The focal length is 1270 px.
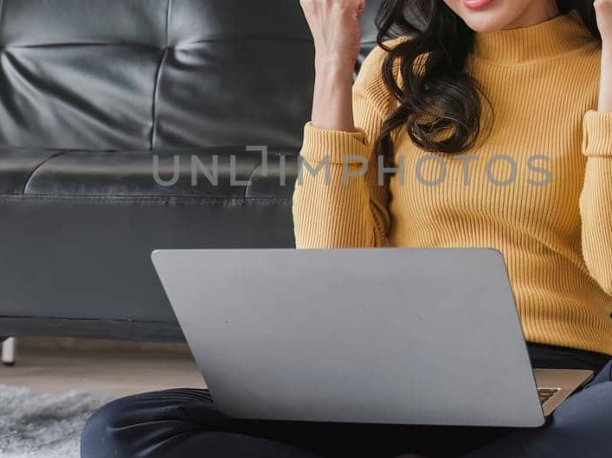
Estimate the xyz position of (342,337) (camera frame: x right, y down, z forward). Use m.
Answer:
(0.03, 0.10, 1.13)

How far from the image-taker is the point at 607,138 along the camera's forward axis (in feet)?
3.95

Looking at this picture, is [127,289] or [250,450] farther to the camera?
[127,289]

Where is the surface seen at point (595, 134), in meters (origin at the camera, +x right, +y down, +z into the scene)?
(0.28, -0.09, 1.22)

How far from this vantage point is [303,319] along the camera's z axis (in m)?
1.13

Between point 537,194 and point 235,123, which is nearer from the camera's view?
point 537,194

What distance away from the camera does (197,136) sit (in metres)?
2.12

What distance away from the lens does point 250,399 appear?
4.05 ft

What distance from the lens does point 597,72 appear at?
1.34 metres

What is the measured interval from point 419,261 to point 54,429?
110 centimetres

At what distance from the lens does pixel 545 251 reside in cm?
129

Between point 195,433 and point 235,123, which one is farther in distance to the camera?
point 235,123

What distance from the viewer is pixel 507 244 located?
4.25 ft

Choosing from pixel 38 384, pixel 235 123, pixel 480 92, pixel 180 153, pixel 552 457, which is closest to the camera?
pixel 552 457

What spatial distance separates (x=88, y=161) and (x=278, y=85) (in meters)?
0.46

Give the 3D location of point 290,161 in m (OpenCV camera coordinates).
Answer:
(-0.02, -0.09, 1.69)

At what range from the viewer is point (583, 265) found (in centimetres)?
130

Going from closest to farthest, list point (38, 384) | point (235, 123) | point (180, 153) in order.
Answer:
point (180, 153)
point (235, 123)
point (38, 384)

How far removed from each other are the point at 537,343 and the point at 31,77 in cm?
125

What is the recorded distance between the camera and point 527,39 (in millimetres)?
1399

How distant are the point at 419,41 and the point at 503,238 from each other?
0.27 m

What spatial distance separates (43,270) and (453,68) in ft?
1.92

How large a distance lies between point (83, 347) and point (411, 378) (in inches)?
81.4
